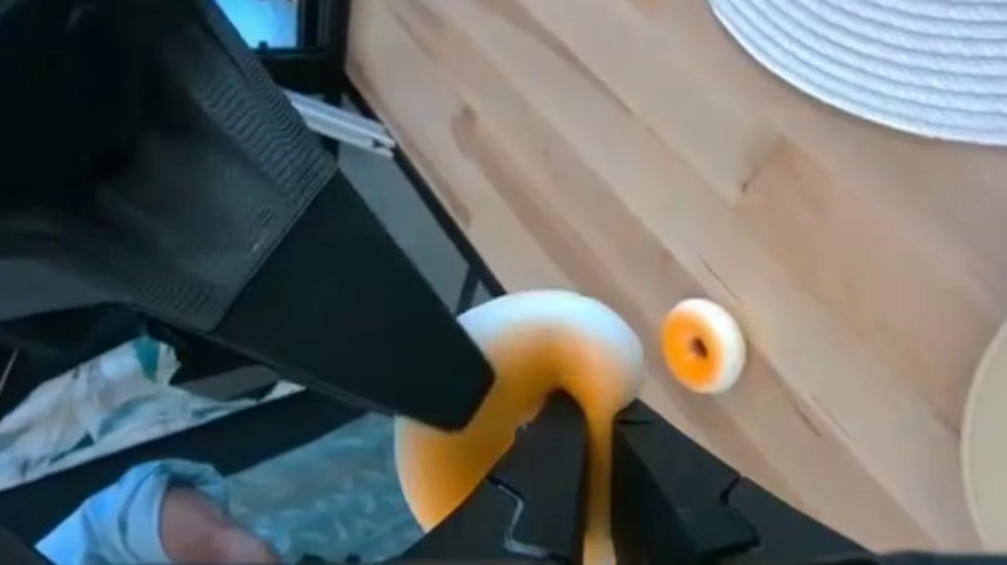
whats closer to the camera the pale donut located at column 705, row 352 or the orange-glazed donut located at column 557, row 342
Looks like the orange-glazed donut.
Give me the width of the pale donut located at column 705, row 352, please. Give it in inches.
Maybe 1.7 inches.
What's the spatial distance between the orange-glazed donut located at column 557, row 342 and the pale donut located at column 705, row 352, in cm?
Roughly 25.0 centimeters.
